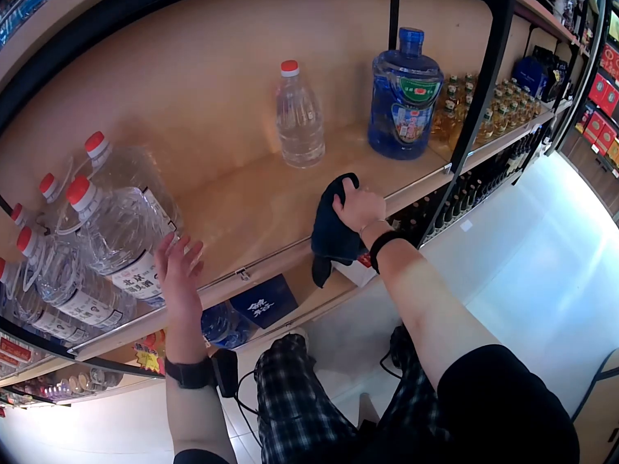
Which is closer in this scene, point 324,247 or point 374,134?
point 324,247

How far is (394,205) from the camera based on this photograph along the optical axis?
23.45 inches

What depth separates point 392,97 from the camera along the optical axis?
19.40 inches

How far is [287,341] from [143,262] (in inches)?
20.22

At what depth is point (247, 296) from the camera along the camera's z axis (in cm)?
68.5

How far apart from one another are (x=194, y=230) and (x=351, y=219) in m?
0.379

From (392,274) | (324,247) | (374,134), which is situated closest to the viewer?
(392,274)

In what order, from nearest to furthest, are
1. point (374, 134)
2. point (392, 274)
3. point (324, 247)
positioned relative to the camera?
point (392, 274) < point (324, 247) < point (374, 134)

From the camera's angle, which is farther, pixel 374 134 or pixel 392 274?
pixel 374 134

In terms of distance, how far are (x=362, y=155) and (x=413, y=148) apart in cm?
15.4

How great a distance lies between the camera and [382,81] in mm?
475

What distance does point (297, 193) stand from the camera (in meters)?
0.601

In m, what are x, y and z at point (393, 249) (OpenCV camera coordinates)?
(0.125, 0.027, 0.360)

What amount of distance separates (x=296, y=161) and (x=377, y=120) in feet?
0.801

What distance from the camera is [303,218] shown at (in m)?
0.557

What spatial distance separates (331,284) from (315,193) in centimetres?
52.6

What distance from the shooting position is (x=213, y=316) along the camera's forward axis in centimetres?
71.0

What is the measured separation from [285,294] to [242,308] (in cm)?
15.6

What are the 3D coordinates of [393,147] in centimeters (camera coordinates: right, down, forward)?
(23.6, -23.8, 65.0)

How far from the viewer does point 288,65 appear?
0.438m

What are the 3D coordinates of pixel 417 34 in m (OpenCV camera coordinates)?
(0.238, -0.436, 0.389)

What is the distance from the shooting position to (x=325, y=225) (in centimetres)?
49.1
